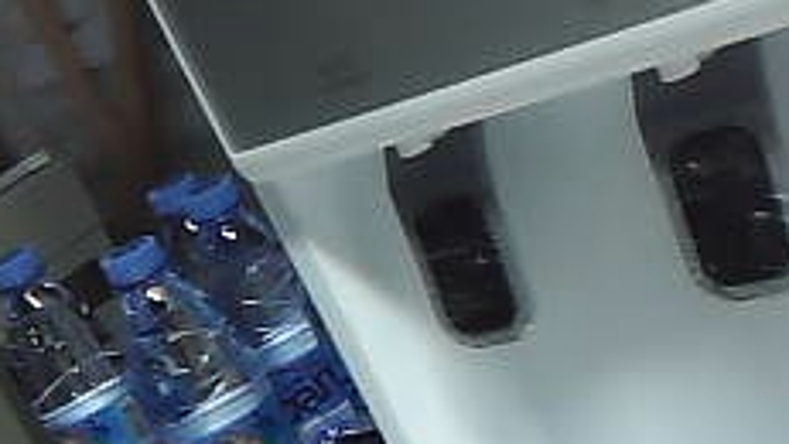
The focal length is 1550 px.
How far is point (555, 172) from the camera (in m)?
0.528
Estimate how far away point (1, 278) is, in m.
0.928
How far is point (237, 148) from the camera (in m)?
0.541
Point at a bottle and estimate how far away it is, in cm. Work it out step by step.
Location: (210, 408)
Opposite edges: (149, 410), (241, 351)
Apparent span = √((241 - 149)² + (410 - 351)²) = 109 px
Actual span ≈ 5.8 cm
Depth = focal length × actual span / apparent span = 1550 × 5.8 / 109 = 82.5 cm
